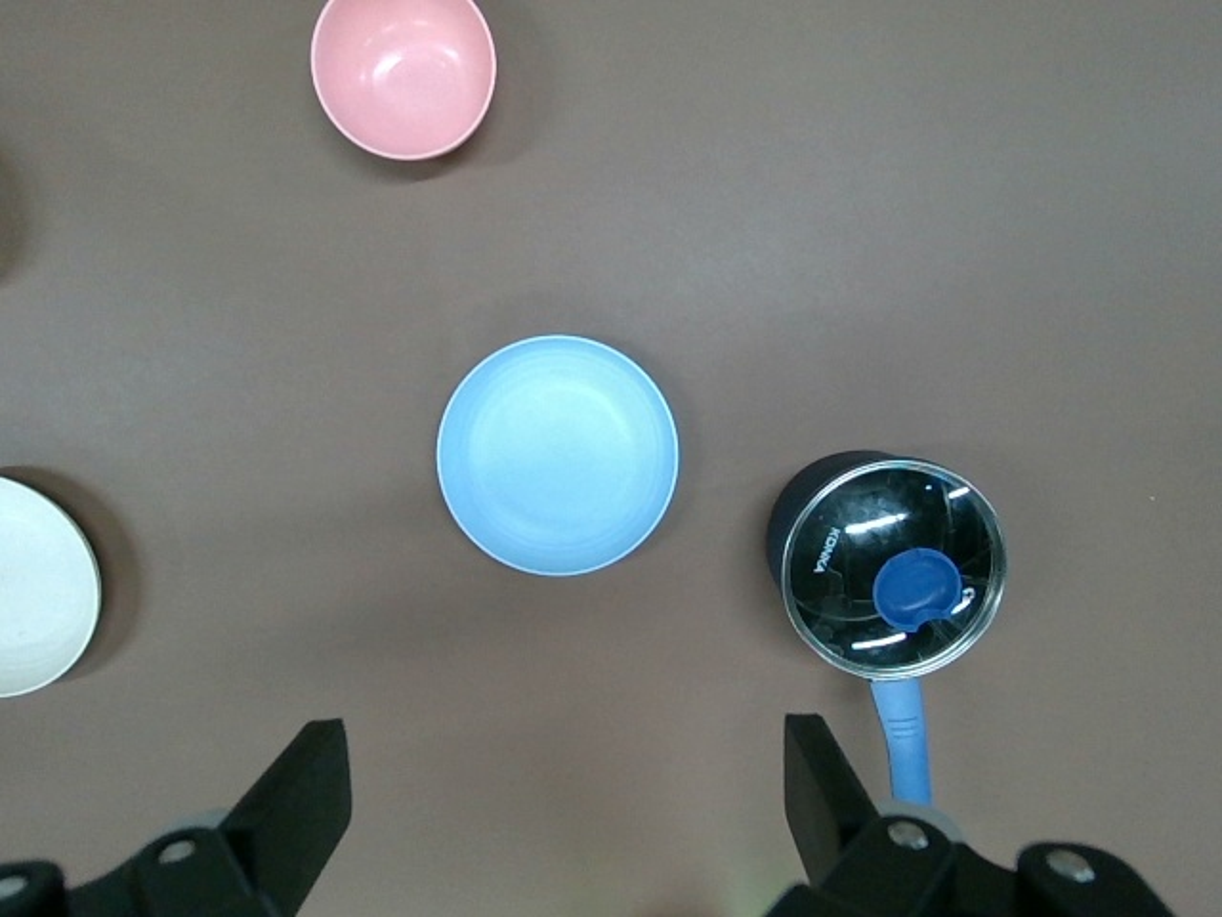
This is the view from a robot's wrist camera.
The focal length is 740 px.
### Is the light blue plate near (558, 457) small enough across to fit a 4 in opening?
no

### What's the camera depth reading for the beige plate near (39, 583)? Report lengths in inches. Just the number.
24.5

### how far the beige plate near (39, 583) from the light blue plate near (558, 457)
Report lengths in inches. Just the number.
17.9

### what is distance of the light blue plate near (558, 457) to the camera
Report lengths in inches. Just the number.
24.5

